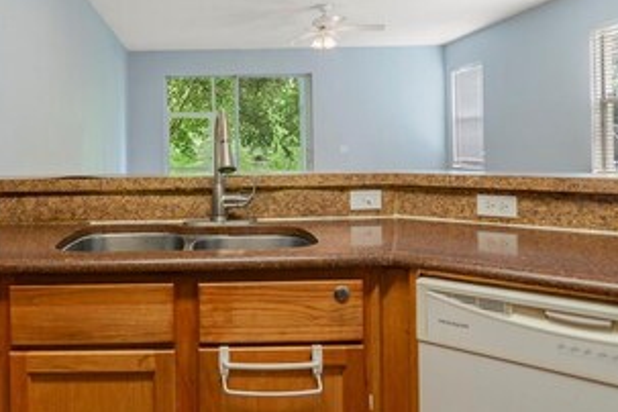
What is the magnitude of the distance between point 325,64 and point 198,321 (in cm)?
670

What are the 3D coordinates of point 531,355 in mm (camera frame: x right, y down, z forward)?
(419, 287, 1189)

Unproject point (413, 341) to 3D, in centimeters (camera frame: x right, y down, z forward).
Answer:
(22, 31, 135)

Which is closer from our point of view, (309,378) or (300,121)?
(309,378)

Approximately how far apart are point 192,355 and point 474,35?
6616 mm

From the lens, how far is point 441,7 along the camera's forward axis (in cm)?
554

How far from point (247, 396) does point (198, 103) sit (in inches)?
261

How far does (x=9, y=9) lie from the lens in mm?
2465

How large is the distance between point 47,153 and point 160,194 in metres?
1.84

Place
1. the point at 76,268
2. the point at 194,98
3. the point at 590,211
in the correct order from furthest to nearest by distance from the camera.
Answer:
the point at 194,98 → the point at 590,211 → the point at 76,268

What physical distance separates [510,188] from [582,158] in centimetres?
383

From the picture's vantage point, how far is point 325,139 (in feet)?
25.3

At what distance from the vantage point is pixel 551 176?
5.84 ft

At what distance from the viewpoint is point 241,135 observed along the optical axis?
7603 millimetres

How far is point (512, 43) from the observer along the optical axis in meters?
6.18

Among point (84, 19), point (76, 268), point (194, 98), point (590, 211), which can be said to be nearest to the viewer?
point (76, 268)

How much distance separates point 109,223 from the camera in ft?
5.84

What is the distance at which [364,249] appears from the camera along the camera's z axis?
141 centimetres

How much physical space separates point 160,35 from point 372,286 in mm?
5594

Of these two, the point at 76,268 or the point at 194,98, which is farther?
the point at 194,98

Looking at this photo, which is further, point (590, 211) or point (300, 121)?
point (300, 121)

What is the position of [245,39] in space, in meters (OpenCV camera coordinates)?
(-0.83, -2.11, 6.54)

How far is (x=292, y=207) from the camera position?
193 cm
